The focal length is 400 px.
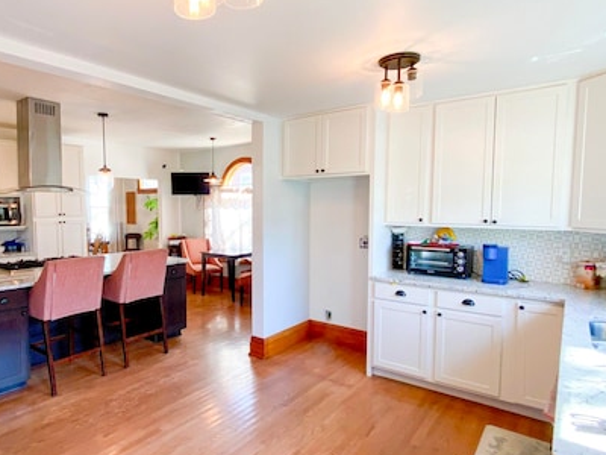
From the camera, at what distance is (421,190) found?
11.8 feet

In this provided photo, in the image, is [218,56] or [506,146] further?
[506,146]

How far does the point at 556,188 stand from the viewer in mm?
3162

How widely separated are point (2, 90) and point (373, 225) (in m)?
3.42

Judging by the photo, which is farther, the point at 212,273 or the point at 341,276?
the point at 212,273

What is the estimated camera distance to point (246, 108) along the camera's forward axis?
3.56 m

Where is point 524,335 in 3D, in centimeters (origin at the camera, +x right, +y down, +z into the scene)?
(148, 75, 304)

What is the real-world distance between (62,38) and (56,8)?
34cm

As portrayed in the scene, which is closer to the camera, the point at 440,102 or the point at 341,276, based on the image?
the point at 440,102

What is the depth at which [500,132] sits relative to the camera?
3.30 metres

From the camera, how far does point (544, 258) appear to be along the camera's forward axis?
139 inches

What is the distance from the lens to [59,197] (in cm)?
486

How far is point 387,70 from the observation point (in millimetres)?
2547

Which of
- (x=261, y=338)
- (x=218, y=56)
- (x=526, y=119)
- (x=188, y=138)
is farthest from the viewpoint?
(x=188, y=138)

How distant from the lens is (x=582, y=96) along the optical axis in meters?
3.06

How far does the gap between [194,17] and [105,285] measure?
3125 millimetres

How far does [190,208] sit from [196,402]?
5.02m

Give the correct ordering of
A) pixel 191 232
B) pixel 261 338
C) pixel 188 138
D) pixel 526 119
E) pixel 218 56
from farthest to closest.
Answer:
pixel 191 232 > pixel 188 138 > pixel 261 338 > pixel 526 119 > pixel 218 56

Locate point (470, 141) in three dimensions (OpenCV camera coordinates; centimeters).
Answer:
(125, -67, 340)

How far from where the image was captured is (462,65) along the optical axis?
2.68 meters

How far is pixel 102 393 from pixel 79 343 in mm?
855

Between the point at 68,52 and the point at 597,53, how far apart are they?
3018mm

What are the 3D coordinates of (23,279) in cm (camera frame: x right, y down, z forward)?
(-228, 42, 286)
